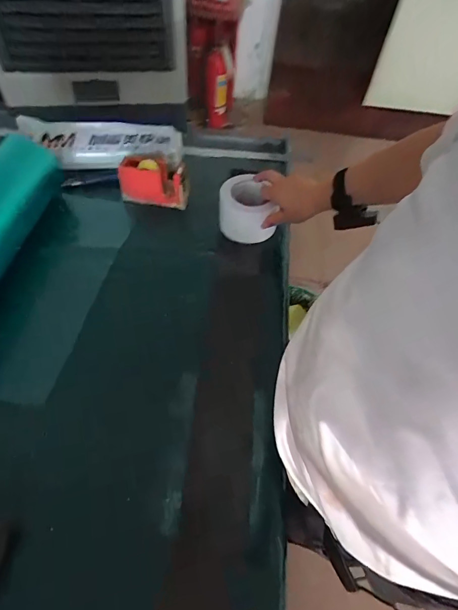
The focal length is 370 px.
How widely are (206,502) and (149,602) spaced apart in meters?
0.167

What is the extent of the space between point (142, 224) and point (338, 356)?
1.869 ft

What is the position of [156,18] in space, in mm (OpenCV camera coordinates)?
(-267, -1057, 1377)

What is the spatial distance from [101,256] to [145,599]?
1.975 feet

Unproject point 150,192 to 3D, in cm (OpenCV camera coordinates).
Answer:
(-16.1, -23.1, 76.4)

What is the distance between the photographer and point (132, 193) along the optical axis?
2.525ft

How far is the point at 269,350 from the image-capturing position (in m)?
0.728

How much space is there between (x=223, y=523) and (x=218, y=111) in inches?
82.09

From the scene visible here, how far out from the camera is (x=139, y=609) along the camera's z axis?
0.595 m

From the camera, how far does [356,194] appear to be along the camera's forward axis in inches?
22.95

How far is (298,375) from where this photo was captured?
1.222 ft

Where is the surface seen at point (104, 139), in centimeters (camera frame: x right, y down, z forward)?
(-26.9, -35.6, 80.5)

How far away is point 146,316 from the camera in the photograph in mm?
684

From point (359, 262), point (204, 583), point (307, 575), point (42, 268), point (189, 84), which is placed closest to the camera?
point (359, 262)

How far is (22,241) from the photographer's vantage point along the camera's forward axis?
2.264 feet

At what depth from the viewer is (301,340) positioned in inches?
15.11

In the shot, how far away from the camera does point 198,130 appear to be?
2.171 m

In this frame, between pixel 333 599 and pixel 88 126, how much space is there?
54.35 inches

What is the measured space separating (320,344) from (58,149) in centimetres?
71.1

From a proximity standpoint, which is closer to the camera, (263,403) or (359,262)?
(359,262)

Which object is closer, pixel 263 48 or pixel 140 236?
pixel 140 236

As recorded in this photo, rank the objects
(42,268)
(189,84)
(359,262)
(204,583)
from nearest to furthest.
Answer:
(359,262) → (204,583) → (42,268) → (189,84)

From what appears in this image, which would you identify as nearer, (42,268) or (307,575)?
(42,268)
